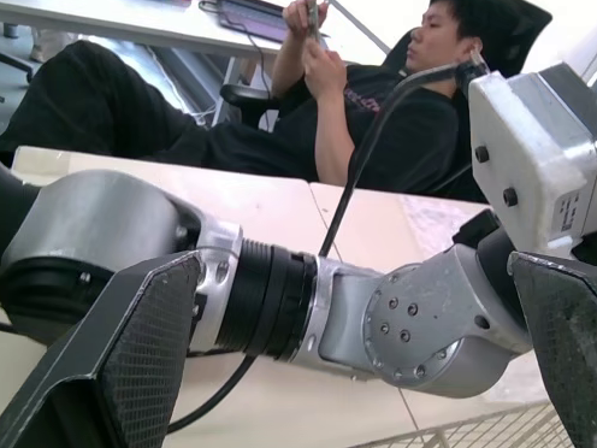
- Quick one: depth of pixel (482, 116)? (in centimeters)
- 13.9 centimeters
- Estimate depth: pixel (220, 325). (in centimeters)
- 22.8 centimeters
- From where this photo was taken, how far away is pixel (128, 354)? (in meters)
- 0.068 meters
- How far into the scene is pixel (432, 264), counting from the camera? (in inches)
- 8.0 inches
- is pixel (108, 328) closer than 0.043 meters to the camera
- no
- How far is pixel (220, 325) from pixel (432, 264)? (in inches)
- 4.1 inches
